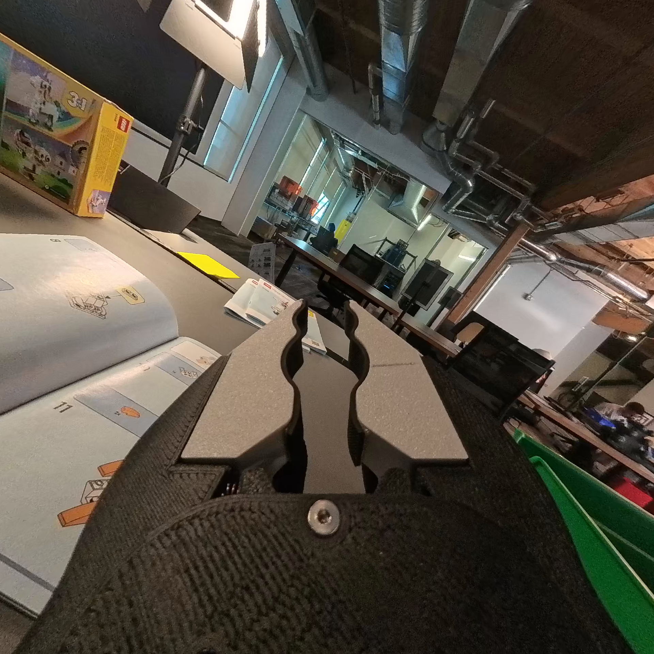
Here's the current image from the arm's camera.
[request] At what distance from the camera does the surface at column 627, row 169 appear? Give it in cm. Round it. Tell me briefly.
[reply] Depth: 263 cm.
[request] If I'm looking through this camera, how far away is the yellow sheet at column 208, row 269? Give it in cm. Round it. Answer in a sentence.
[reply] The yellow sheet at column 208, row 269 sits about 45 cm away.
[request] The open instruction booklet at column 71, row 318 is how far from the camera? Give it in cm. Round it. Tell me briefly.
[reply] Depth: 17 cm.
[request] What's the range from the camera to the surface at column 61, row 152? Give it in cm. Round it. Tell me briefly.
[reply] About 33 cm from the camera.
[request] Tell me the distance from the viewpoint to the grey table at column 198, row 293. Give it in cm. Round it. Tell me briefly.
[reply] About 35 cm.
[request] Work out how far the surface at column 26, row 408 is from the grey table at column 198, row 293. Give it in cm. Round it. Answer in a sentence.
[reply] The distance is about 23 cm.
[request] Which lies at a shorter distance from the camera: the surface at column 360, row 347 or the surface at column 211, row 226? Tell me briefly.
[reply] Should be the surface at column 360, row 347.
